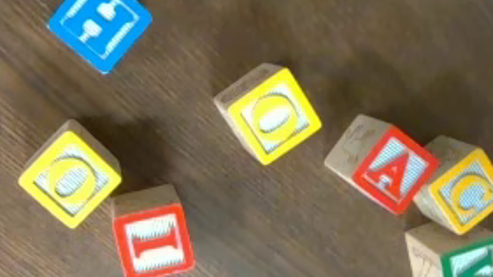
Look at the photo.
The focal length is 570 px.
Query: I'm curious how wide the red-lettered cube at (376, 156) is.
Result: 3.9 cm
Query: How far back from the lens is the red-lettered cube at (376, 156)?
Result: 24.3 cm
Query: Tell me how far into the scene the block at (72, 174) sits, measured from the camera.
Result: 22.9 cm
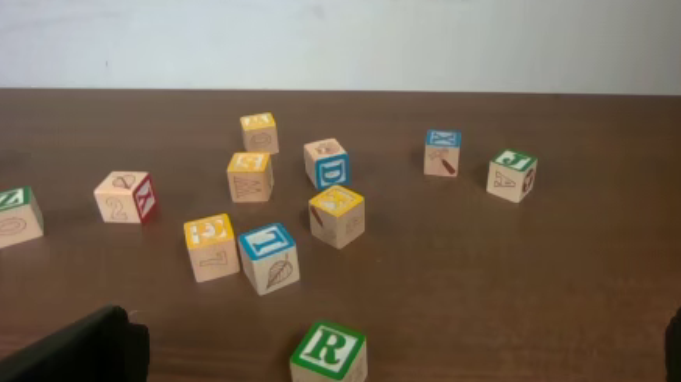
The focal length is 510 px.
Query: I'm curious how wide the cube at (335, 208) is.
Result: 3.9 cm
Query: How far back from the lens is the cube at (335, 208)?
Result: 36.4 cm
Query: Tell me how far into the scene the block at (329, 364) sits, measured from the camera.
Result: 25.1 cm
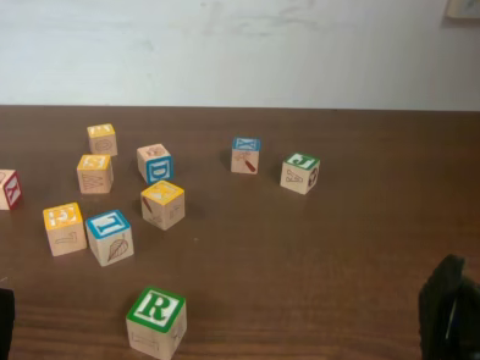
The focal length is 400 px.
Query: How far back from the lens is the block at (158, 313)?
Result: 25.7 cm
Query: Tell me how far into the scene the cube at (160, 197) sits, measured from the camera.
Result: 36.6 cm
